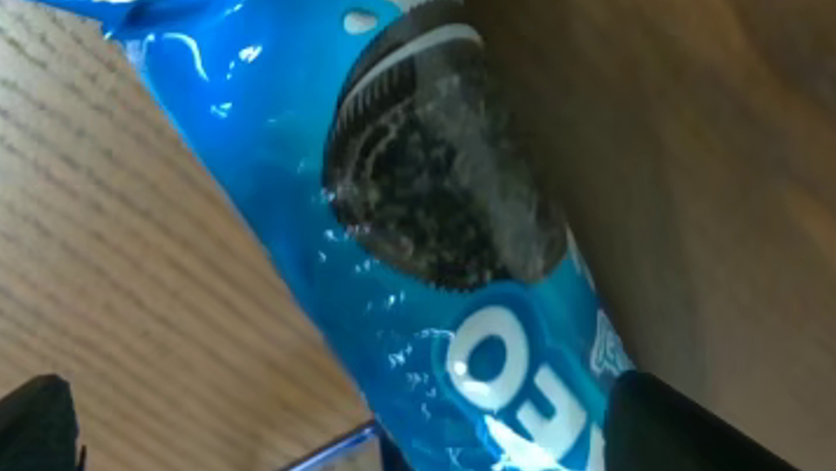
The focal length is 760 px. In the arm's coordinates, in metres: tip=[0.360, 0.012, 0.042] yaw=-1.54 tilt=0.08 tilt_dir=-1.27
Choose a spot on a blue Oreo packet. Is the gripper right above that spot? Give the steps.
Blue Oreo packet: pixel (434, 205)
Where the gripper would land: (320, 350)
Offset right in the image ≈ 0.014 m
Offset up in the image ≈ 0.026 m
Image right, in the arm's axes = (cos(yaw), sin(yaw)) = (cos(-1.54), sin(-1.54)) = (0.031, -1.000)
Image up, in the arm's axes = (-sin(yaw), cos(yaw)) = (1.000, 0.031)
Move = offset right × image right + offset up × image up = 0.014 × (0.031, -1.000) + 0.026 × (1.000, 0.031) = (0.026, -0.013) m
Goal = tip + move = (0.360, 0.012) + (0.026, -0.013) = (0.386, -0.001) m
Length of the move = √(0.026² + (-0.013)²) = 0.029 m
Lined up (within 0.02 m)? 0.029 ≥ 0.02, so no
